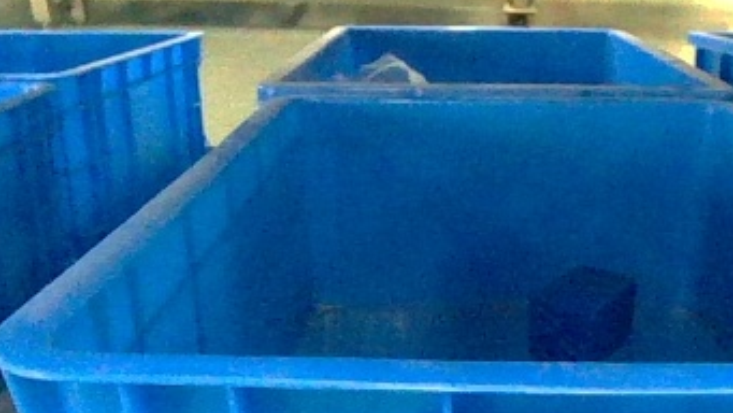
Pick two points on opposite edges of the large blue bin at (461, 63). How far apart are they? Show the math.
Actual span ≈ 34.5 cm
Edge pixels: (293, 62), (689, 66)
Span in pixels = sqrt((689 - 293)^2 + (66 - 62)^2) = 396 px
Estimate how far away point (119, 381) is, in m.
0.208
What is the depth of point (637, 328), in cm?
63.1
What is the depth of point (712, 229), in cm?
61.4
